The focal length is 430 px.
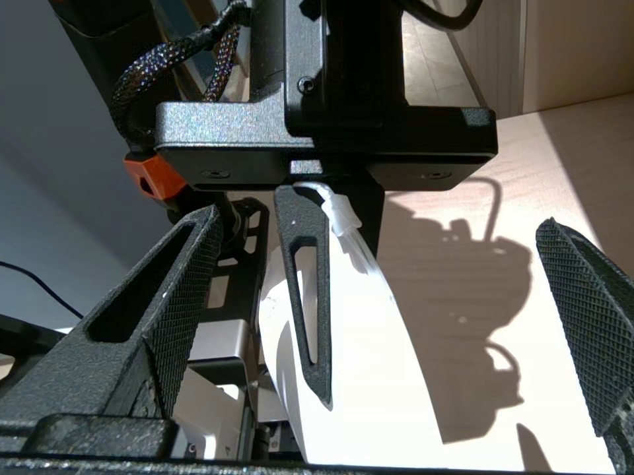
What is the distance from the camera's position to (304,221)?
0.156 m

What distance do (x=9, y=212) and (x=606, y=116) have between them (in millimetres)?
1081

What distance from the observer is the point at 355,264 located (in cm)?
14.2

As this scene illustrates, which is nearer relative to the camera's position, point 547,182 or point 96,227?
point 547,182

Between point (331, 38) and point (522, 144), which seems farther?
point (522, 144)

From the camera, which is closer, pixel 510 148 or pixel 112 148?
pixel 510 148

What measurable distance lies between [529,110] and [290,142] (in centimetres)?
37.6

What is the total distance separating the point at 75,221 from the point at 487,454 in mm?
1026

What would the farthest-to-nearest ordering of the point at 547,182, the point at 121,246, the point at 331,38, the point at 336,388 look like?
1. the point at 121,246
2. the point at 547,182
3. the point at 331,38
4. the point at 336,388

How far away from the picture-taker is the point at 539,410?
0.263 m

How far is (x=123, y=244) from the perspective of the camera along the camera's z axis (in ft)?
3.687

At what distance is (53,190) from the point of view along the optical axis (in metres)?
0.968

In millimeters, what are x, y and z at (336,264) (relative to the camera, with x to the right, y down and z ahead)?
(7, 9, 144)

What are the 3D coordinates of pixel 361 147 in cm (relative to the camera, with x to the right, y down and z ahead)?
(1.7, -3.4, 16.1)

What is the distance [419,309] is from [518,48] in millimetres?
277

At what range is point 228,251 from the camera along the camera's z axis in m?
0.654

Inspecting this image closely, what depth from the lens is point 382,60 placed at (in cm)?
16.1

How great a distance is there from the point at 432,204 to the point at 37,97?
0.859 meters

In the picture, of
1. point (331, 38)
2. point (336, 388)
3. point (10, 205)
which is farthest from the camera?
point (10, 205)

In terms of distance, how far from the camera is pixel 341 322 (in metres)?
0.137

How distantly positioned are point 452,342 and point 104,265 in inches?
40.50

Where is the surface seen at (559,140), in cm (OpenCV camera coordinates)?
(23.7, -9.5, 40.3)

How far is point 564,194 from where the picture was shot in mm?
363
